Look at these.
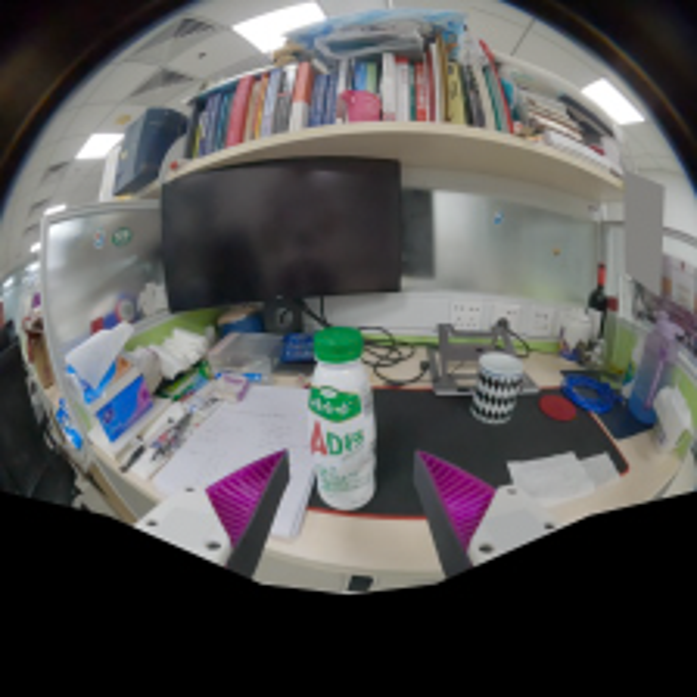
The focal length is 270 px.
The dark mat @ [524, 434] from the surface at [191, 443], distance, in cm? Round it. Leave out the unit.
52
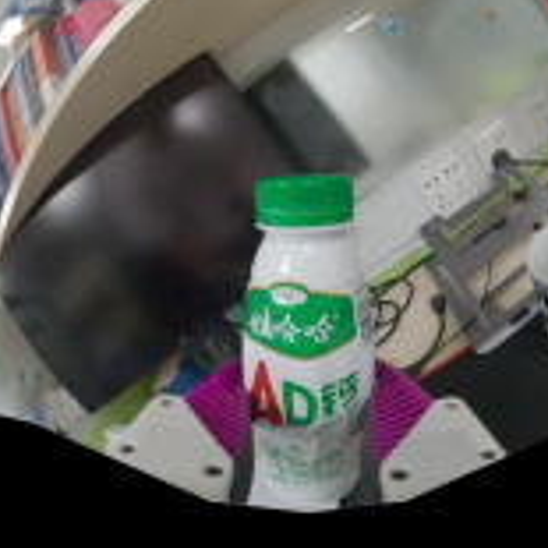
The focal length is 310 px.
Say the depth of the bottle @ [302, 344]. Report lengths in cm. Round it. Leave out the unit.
10
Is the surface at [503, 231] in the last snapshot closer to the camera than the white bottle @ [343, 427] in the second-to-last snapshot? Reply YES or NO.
NO
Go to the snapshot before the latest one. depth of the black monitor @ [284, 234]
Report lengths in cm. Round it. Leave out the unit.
54
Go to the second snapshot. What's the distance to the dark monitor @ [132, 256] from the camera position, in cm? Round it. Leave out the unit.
41
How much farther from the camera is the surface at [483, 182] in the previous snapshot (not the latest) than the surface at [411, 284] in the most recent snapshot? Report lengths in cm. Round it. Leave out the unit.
9
